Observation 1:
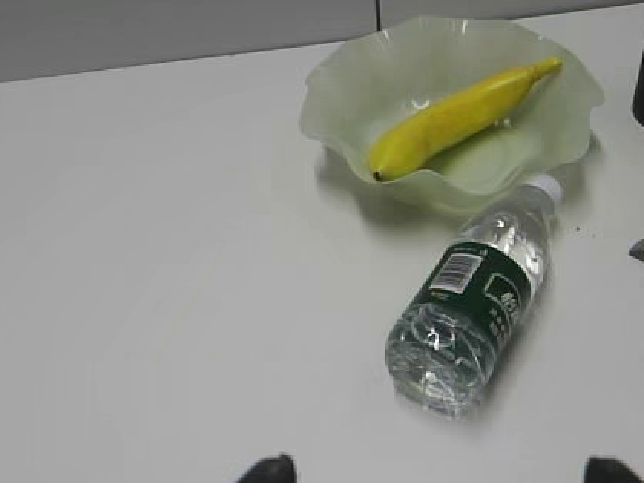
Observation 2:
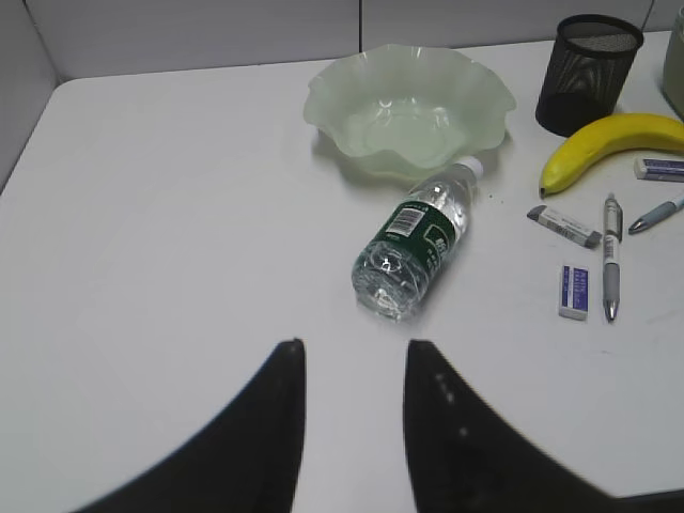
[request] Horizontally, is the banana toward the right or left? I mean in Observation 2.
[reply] Right.
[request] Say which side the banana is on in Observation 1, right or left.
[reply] Right.
